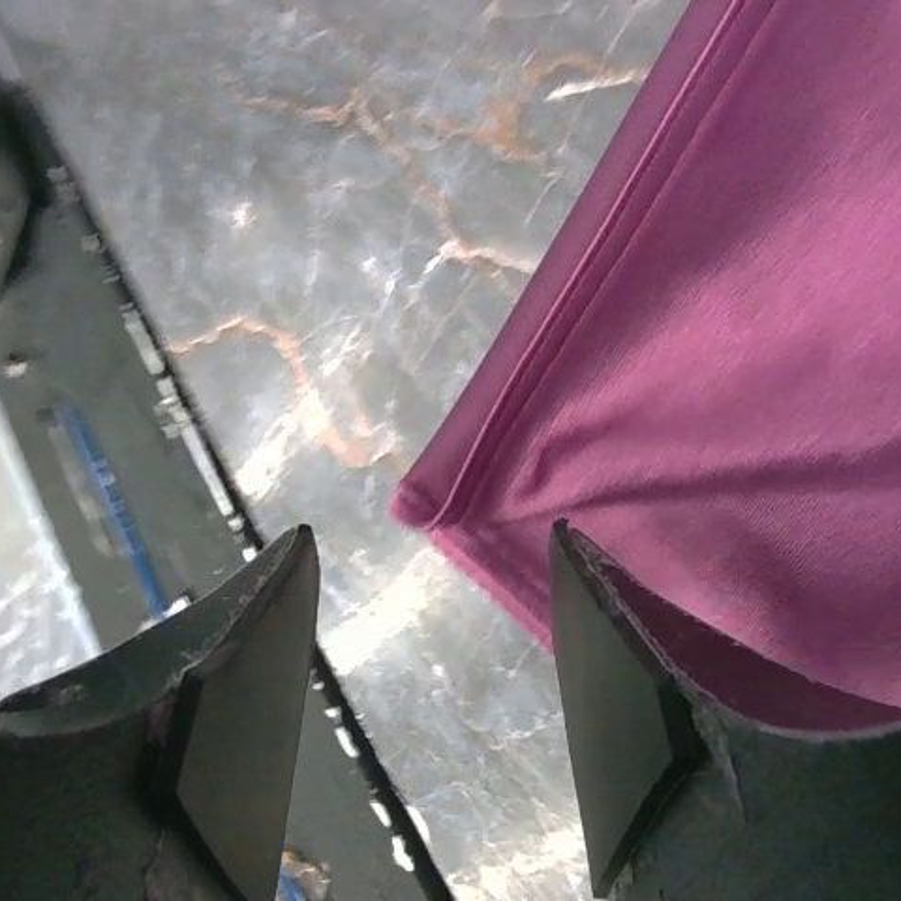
**how far to the cloth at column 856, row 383 from the fingertips**
3.0 inches.

